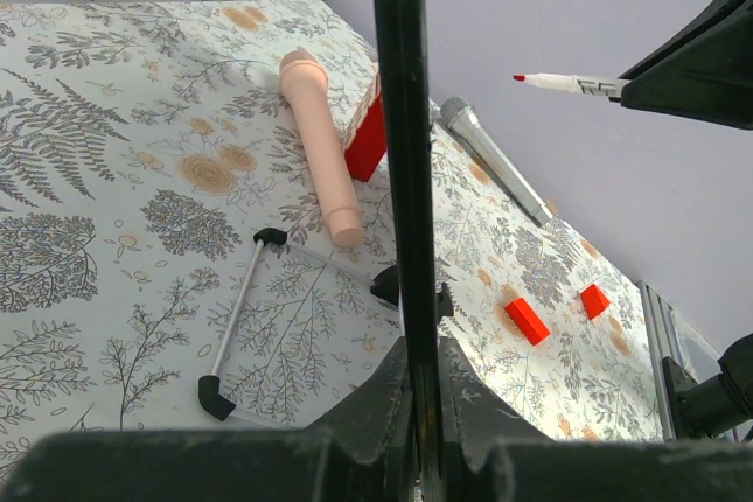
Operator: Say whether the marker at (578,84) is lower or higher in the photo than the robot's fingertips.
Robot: higher
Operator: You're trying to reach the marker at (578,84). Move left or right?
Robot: right
